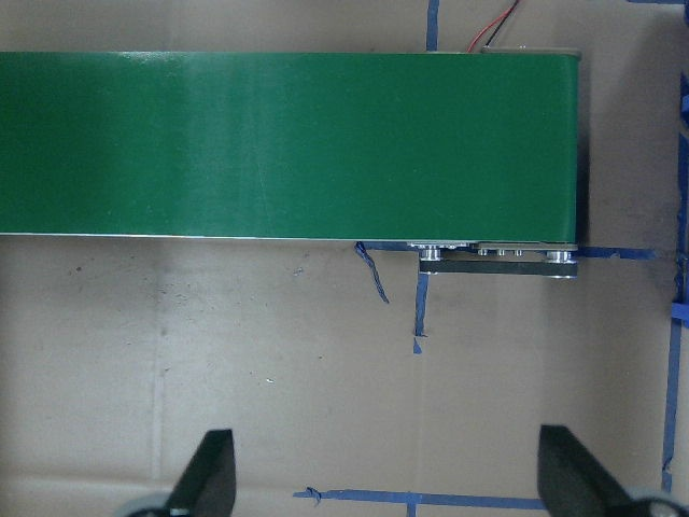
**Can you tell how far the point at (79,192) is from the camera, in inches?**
16.0 inches

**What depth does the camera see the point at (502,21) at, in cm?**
46.4 centimeters

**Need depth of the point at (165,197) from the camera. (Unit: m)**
0.404 meters

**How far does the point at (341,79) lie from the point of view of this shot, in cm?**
39.9 centimeters

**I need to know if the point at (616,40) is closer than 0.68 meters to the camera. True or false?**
True

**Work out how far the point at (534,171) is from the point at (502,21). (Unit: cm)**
16.6 centimeters

